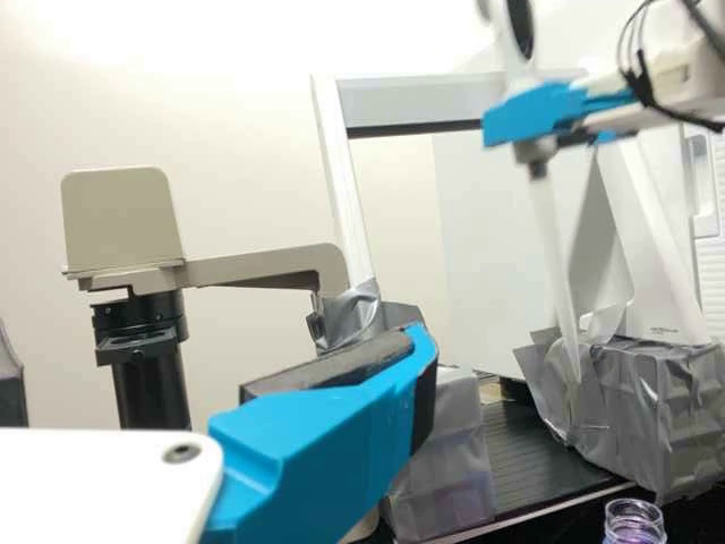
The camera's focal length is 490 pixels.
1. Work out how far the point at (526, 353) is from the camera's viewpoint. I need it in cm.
It's about 55.7 cm away.
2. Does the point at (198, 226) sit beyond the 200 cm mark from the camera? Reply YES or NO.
NO
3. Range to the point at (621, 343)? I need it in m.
That's 0.452 m.
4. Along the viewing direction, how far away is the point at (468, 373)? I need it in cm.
Around 39.3 cm.
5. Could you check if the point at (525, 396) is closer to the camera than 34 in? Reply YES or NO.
YES
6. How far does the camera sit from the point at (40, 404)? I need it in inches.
Approximately 39.1 in.
